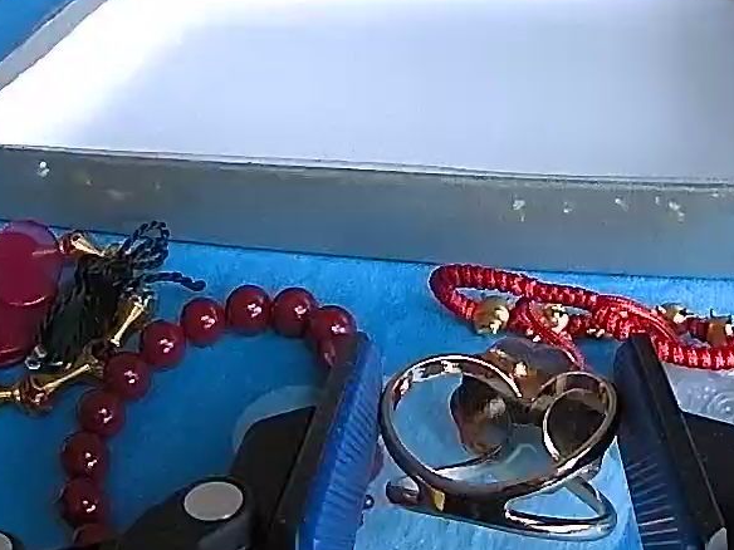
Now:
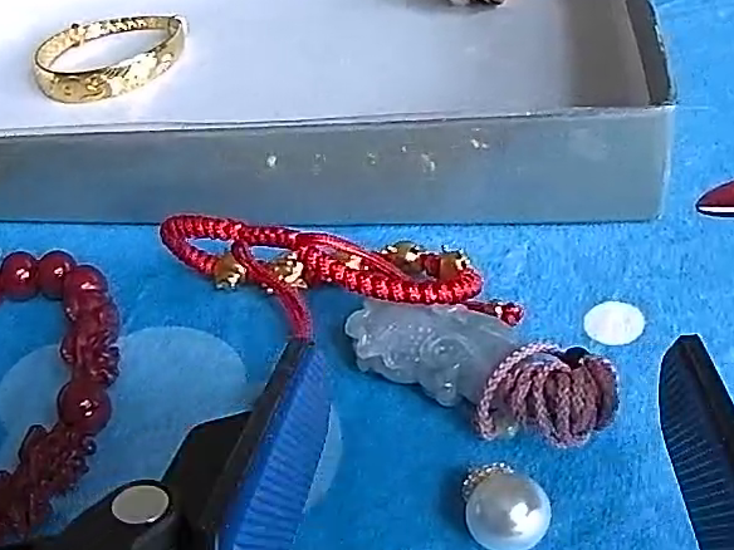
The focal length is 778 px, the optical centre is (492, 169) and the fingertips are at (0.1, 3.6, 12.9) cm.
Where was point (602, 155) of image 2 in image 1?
out of view
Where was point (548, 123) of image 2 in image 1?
out of view
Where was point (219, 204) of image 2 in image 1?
[466, 246]
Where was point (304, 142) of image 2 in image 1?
[555, 193]
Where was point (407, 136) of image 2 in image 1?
[659, 194]
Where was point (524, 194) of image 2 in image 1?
out of view
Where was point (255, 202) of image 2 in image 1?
[496, 244]
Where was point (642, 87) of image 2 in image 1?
out of view
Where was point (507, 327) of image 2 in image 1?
out of view
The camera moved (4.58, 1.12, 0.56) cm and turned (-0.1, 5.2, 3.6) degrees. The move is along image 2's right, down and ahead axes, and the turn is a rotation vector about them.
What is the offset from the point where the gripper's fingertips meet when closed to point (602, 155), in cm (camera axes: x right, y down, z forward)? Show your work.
In image 1: out of view, so can't triangulate
Estimated depth ≈ 17.1 cm
Right of the camera = (x - centre x) × depth / focal length = (602 - 492) × 17.1 / 778 = 2.4 cm
Down from the camera = (y - centre y) × depth / focal length = (155 - 169) × 17.1 / 778 = -0.3 cm
Offset = (right, down, depth) - fingertips = (2.4, -0.3, 17.1) - (0.1, 3.6, 12.9) = (2.3, -3.9, 4.2) cm
Between the fingers? no
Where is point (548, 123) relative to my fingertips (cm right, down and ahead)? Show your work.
In image 1: out of view, so can't triangulate
Estimated depth ≈ 16.6 cm
Right of the camera = (x - centre x) × depth / focal length = (548 - 492) × 16.6 / 778 = 1.2 cm
Down from the camera = (y - centre y) × depth / focal length = (123 - 169) × 16.6 / 778 = -1.0 cm
Offset = (right, down, depth) - fingertips = (1.2, -1.0, 16.6) - (0.1, 3.6, 12.9) = (1.1, -4.6, 3.7) cm
Between the fingers? no
